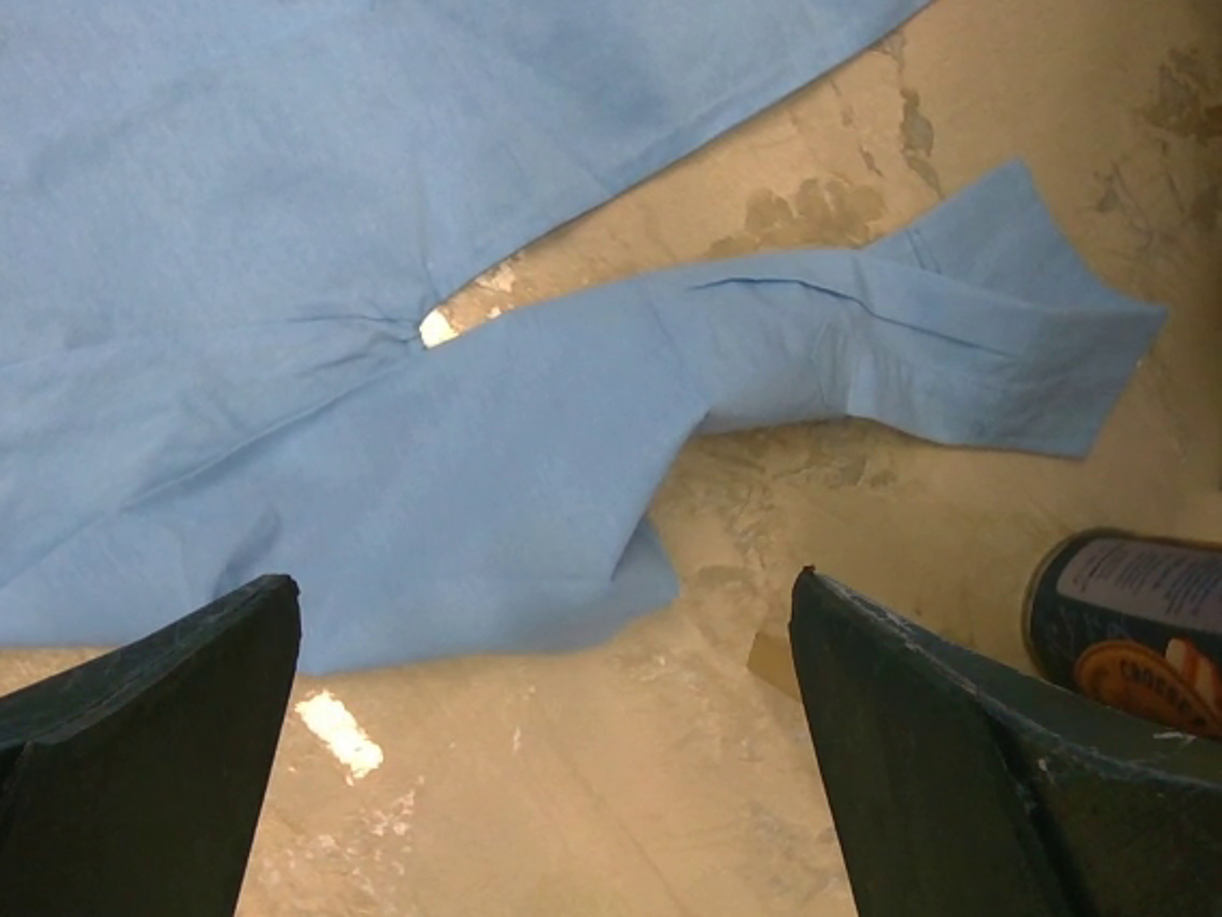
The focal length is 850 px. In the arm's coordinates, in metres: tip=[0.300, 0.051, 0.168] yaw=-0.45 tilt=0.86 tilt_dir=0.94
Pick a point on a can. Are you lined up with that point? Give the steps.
Can: pixel (1124, 608)
Going straight down, the gripper lands at: (471, 534)
Offset right in the picture ≈ 0.238 m
Offset up in the picture ≈ -0.031 m
Picture right, in the arm's axes = (cos(yaw), sin(yaw)) = (cos(-0.45), sin(-0.45)) = (0.900, -0.435)
Picture up, in the arm's axes = (-sin(yaw), cos(yaw)) = (0.435, 0.900)
Move = offset right × picture right + offset up × picture up = 0.238 × (0.900, -0.435) + (-0.031) × (0.435, 0.900) = (0.201, -0.131) m
Target = tip + move = (0.300, 0.051) + (0.201, -0.131) = (0.501, -0.080) m
Distance to move = √(0.201² + (-0.131)²) = 0.240 m
Lined up (within 0.02 m)? 0.240 ≥ 0.02, so no
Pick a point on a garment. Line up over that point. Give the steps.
Garment: pixel (168, 203)
Going straight down, the gripper lands at: (471, 534)
Offset right in the picture ≈ -0.095 m
Offset up in the picture ≈ 0.107 m
Picture right, in the arm's axes = (cos(yaw), sin(yaw)) = (cos(-0.45), sin(-0.45)) = (0.900, -0.435)
Picture up, in the arm's axes = (-sin(yaw), cos(yaw)) = (0.435, 0.900)
Move = offset right × picture right + offset up × picture up = -0.095 × (0.900, -0.435) + 0.107 × (0.435, 0.900) = (-0.039, 0.138) m
Target = tip + move = (0.300, 0.051) + (-0.039, 0.138) = (0.261, 0.189) m
Distance to move = √((-0.039)² + 0.138²) = 0.143 m
Lined up already (within 0.02 m)? 0.143 ≥ 0.02, so no
